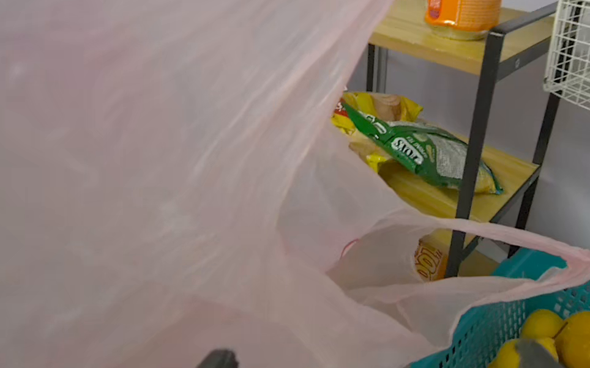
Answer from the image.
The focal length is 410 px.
From where the picture was taken, the point at 557,318 is about 0.444 m away.
The depth of the point at 559,331 is 0.431 m.
Measured from the camera, the point at 441,46 is 0.309 m away.
